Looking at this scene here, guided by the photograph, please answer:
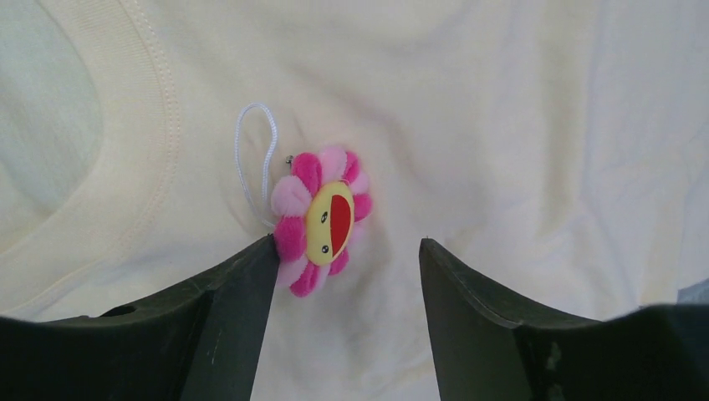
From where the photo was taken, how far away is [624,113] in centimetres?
23.5

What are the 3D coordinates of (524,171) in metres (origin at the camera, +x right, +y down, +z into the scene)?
(0.101, -0.017, 0.223)

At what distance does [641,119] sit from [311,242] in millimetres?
238

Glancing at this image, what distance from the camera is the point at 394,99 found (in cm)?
18.2

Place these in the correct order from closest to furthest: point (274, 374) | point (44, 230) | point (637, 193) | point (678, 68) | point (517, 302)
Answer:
point (517, 302) → point (44, 230) → point (274, 374) → point (678, 68) → point (637, 193)

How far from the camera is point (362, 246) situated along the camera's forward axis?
205mm

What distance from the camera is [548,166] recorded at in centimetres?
22.7

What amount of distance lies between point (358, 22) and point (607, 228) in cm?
23.3

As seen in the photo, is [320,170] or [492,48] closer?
[320,170]

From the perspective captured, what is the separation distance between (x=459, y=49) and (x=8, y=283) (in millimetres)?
230

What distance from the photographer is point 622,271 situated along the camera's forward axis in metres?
0.289

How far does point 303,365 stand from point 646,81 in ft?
0.931

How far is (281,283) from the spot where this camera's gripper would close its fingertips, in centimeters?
3.6

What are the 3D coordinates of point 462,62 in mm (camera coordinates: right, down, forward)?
(53, -71, 188)

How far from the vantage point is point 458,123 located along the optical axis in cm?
19.7

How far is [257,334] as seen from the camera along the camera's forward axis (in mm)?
120

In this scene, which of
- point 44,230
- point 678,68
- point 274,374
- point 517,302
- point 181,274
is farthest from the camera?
point 678,68

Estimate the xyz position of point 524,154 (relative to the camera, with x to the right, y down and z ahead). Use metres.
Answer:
(0.099, -0.027, 0.219)

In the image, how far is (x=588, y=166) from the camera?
23.7cm

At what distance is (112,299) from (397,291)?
15.0 centimetres

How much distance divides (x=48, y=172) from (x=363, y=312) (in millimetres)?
170

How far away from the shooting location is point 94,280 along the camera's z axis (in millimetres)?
162

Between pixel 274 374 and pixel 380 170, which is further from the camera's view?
pixel 274 374

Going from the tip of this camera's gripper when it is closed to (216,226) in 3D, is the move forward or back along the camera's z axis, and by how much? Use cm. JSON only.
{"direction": "forward", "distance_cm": 2.5}

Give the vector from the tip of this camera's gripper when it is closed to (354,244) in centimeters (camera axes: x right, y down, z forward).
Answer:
(0.2, 0.7, 5.4)

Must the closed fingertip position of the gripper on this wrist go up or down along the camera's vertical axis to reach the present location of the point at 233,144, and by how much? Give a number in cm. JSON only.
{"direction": "up", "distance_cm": 4.4}

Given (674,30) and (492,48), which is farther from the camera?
(674,30)
